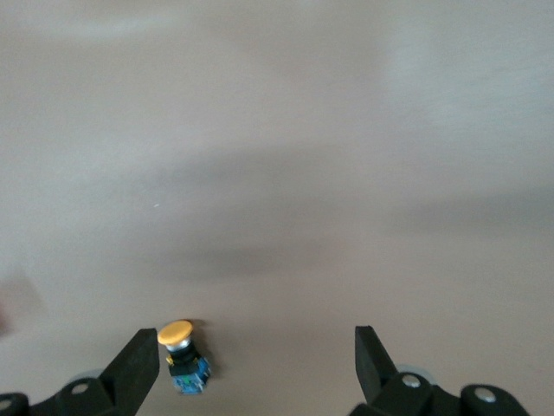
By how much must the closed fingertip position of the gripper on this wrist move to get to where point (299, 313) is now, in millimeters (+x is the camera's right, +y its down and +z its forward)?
(34, 55, 205)

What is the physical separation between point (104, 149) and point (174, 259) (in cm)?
14.4

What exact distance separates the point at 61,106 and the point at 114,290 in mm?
219

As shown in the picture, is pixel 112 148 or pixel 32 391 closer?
pixel 112 148

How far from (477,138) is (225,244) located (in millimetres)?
267

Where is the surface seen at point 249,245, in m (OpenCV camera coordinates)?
(-0.032, 0.039, 0.363)

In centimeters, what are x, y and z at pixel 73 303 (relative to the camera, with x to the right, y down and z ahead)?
(-26.1, 11.9, 42.0)

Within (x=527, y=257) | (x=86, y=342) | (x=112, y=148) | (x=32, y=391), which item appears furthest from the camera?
(x=32, y=391)

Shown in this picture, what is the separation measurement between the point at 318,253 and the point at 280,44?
0.21 metres

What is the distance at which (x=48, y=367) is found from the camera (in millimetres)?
453

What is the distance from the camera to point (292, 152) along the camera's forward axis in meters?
0.33

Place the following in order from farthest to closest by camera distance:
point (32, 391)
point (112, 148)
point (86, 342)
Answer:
point (32, 391)
point (86, 342)
point (112, 148)

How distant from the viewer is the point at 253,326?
0.38 meters

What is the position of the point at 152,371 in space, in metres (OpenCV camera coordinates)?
(-0.054, 0.070, 0.143)

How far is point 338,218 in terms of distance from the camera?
33.8 cm

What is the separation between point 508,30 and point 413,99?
0.09 m

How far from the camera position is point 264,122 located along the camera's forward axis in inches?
13.02

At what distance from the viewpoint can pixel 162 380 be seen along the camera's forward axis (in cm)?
42.5

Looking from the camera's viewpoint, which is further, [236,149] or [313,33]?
[236,149]

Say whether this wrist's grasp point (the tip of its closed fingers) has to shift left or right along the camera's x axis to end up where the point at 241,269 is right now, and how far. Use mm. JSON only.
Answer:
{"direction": "left", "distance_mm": 30}

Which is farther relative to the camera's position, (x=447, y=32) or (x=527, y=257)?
(x=527, y=257)

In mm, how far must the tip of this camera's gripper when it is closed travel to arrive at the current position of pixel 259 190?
200

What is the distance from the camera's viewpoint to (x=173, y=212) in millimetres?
370

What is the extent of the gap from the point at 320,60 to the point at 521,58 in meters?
0.17

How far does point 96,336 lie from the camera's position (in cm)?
42.6

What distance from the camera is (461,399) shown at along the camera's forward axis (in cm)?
9.8

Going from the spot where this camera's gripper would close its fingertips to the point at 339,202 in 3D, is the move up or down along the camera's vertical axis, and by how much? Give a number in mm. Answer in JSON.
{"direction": "up", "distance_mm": 67}
